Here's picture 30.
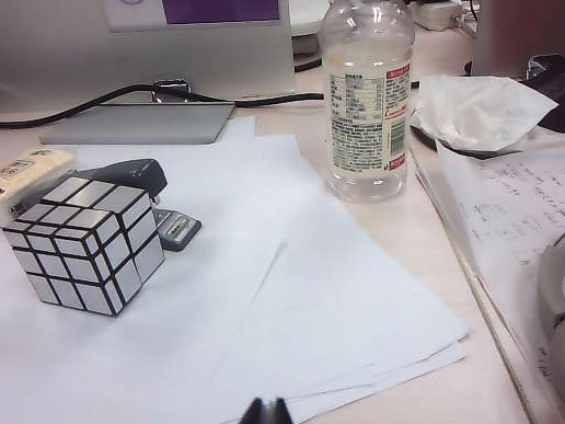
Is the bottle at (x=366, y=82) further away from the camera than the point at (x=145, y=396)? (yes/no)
Yes.

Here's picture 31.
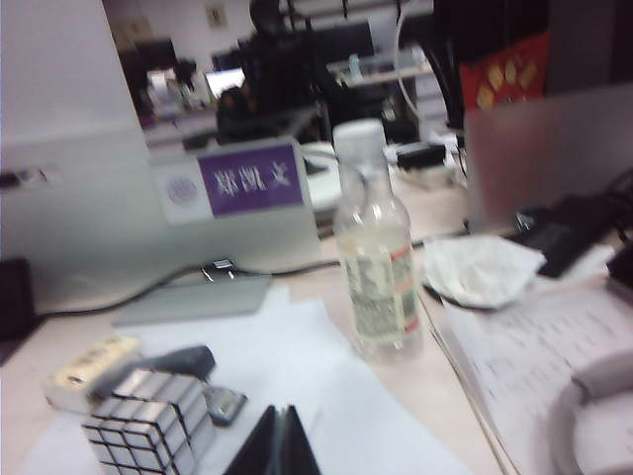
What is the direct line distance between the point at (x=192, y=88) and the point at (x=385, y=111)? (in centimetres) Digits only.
158.7

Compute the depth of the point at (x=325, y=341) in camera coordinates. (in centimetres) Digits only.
44.5

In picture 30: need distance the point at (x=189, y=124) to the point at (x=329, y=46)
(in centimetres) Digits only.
22.9

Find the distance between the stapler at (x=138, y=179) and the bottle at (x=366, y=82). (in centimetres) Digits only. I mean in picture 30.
16.5

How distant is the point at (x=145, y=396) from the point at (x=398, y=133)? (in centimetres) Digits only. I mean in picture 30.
23.7

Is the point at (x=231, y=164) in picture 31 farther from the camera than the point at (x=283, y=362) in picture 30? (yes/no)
Yes.

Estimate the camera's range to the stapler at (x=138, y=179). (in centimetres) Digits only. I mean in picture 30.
33.7

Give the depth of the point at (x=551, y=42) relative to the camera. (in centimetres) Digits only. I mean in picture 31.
59.9

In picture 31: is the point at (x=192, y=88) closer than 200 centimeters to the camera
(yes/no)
No.

